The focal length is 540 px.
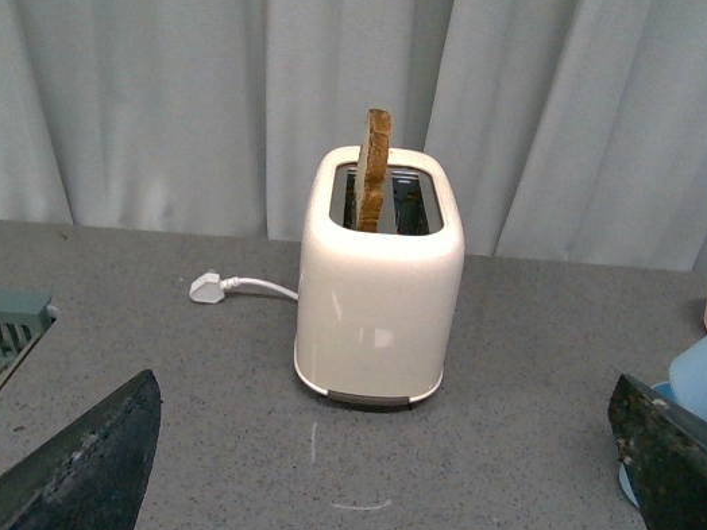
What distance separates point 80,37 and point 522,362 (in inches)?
24.20

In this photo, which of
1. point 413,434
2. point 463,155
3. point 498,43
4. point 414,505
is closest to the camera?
point 414,505

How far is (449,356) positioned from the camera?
550mm

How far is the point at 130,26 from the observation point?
24.16 inches

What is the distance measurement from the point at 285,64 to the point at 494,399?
42.8 cm

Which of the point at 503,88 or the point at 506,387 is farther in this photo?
the point at 503,88

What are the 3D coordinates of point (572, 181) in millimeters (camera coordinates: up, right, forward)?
(101, 266, 670)

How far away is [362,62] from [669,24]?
1.073ft

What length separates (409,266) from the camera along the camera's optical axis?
399 millimetres

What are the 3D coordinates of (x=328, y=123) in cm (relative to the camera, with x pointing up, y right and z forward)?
(17.0, -3.0, 65.6)

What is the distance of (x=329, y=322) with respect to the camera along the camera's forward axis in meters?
0.428

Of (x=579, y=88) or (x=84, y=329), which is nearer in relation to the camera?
(x=84, y=329)

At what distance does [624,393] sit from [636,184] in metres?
0.669

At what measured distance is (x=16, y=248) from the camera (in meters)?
0.675

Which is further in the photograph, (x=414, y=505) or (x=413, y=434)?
(x=413, y=434)

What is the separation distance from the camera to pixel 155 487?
1.285 feet

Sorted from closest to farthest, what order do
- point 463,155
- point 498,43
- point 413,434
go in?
point 413,434 < point 498,43 < point 463,155

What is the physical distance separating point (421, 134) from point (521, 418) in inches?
14.21

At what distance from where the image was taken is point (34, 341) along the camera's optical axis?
1.827ft

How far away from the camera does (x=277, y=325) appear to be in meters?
0.570

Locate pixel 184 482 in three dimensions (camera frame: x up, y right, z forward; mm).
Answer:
(-166, -129, 397)

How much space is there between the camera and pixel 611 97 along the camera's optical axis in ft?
2.023

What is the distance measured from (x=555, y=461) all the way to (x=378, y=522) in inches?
6.42
